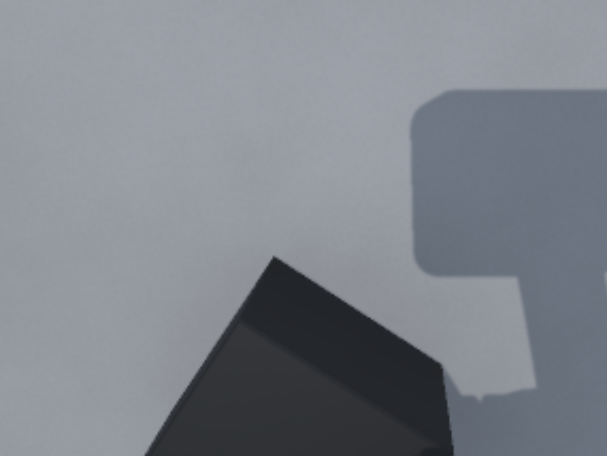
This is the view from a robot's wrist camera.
Question: What's the straight distance from the block near x=292, y=448 over to point x=60, y=92?
(a) 0.16 m
(b) 0.08 m
Answer: (b) 0.08 m

Question: Which sits in front relative to the camera, the block near x=292, y=448 or point x=60, y=92?
(a) point x=60, y=92
(b) the block near x=292, y=448
Answer: (b) the block near x=292, y=448

Question: Give me the range from the camera to point x=324, y=278.
(a) 0.09 m
(b) 0.17 m
(c) 0.05 m
(d) 0.31 m
Answer: (b) 0.17 m

Question: Need depth of point x=322, y=54 from the camera.
(a) 0.34 m
(b) 1.51 m
(c) 0.72 m
(d) 0.16 m
Answer: (d) 0.16 m

Question: Distance of point x=375, y=154 from the lens?
(a) 0.26 m
(b) 0.40 m
(c) 0.16 m
Answer: (c) 0.16 m

